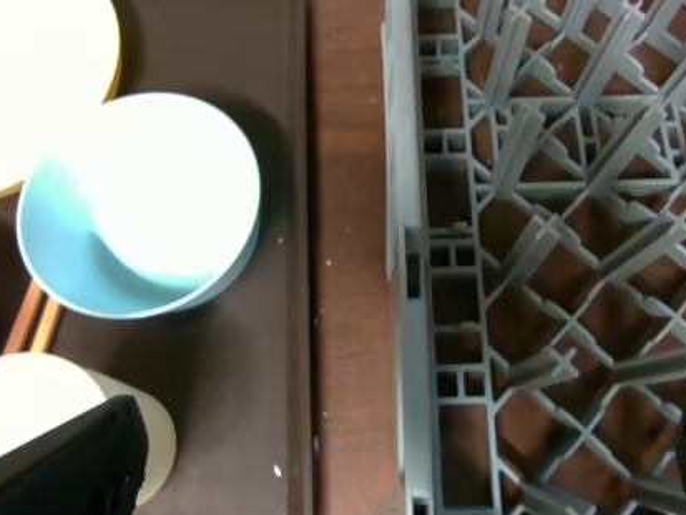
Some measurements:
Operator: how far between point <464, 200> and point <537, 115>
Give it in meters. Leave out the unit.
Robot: 0.079
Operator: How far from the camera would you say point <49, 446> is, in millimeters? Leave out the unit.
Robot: 79
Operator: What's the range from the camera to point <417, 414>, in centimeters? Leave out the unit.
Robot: 18.5
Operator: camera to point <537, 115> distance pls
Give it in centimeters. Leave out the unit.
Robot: 22.4
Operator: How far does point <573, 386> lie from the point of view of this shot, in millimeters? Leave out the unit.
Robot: 268
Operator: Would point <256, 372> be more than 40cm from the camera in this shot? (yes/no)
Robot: No
